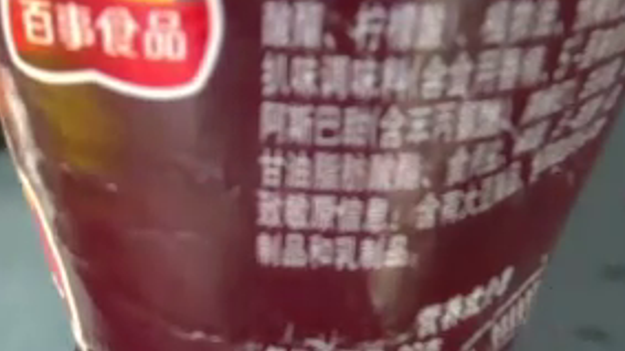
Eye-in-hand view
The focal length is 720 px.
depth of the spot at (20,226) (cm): 40.1
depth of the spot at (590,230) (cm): 20.8
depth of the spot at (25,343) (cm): 32.8
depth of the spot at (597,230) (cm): 20.6
